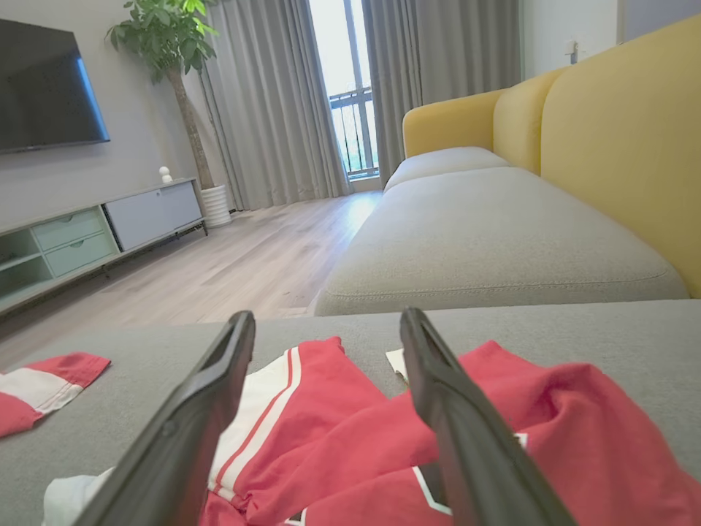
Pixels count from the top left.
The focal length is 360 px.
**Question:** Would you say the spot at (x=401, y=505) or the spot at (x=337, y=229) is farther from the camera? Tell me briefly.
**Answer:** The spot at (x=337, y=229) is further away.

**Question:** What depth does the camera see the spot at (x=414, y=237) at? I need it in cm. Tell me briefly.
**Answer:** About 75 cm from the camera.

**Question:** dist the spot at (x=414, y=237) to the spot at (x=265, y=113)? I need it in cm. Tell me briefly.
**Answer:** I'd say 347 cm.

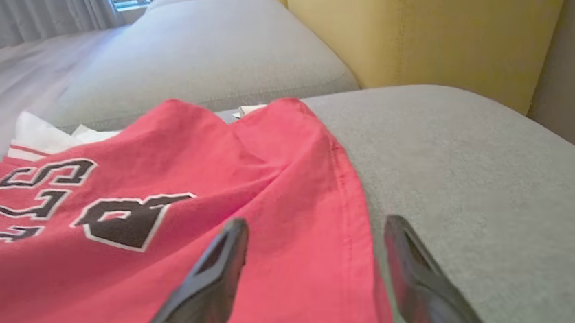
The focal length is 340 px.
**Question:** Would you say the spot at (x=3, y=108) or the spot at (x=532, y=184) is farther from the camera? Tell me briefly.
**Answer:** The spot at (x=3, y=108) is further away.

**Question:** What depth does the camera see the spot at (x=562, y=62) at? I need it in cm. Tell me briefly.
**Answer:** About 56 cm from the camera.

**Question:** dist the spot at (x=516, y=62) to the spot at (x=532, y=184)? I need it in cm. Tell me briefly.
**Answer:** I'd say 43 cm.

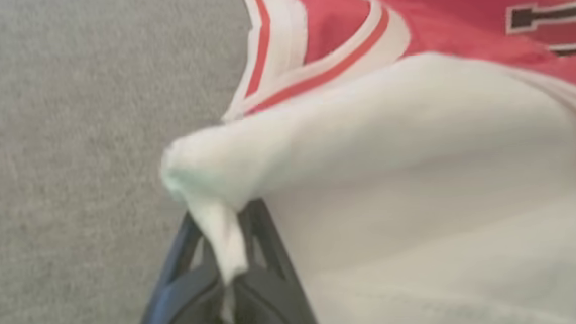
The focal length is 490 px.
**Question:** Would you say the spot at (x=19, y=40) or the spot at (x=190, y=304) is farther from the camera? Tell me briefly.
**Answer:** The spot at (x=19, y=40) is further away.

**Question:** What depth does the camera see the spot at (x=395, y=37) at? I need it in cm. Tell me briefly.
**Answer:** About 19 cm from the camera.

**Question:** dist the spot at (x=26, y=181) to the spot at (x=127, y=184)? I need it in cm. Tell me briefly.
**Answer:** I'd say 3 cm.

